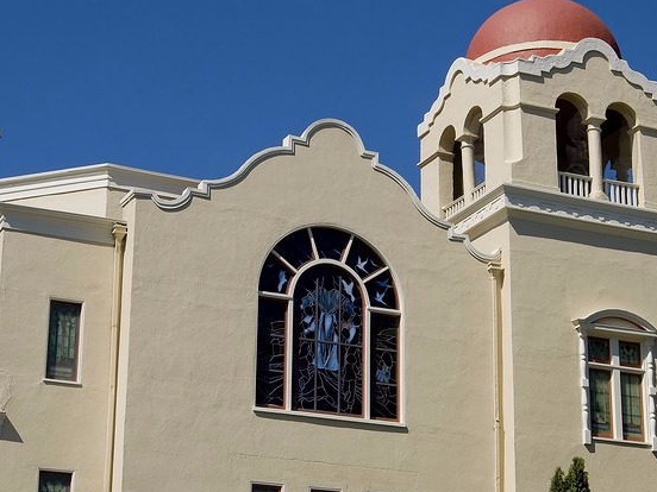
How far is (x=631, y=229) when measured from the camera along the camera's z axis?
98.6 ft

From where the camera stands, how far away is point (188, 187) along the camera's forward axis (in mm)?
28930

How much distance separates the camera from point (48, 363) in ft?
84.0

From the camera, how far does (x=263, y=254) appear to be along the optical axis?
88.6 ft

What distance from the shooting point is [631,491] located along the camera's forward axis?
28362mm

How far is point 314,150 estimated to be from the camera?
2821cm

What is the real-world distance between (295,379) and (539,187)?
6.69 meters

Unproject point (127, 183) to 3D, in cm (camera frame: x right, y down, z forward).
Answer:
(-381, -119, 2777)

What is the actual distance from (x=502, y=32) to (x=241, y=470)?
12.0 m

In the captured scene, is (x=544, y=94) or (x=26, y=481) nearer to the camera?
(x=26, y=481)

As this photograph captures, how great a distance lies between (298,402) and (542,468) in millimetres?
4951

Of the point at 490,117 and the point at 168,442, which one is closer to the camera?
the point at 168,442

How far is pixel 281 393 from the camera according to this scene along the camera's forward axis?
2660cm

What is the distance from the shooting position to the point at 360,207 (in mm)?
28256

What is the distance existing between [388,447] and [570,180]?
7.37 metres

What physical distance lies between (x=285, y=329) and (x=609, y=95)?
934cm

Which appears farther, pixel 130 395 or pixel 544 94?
pixel 544 94

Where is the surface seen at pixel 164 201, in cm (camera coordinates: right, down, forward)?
(-298, -81, 2659)

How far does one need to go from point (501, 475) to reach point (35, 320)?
9249 mm

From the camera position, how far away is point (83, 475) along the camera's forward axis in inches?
992

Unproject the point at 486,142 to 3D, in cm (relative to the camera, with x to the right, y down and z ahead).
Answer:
(330, -218, 3045)
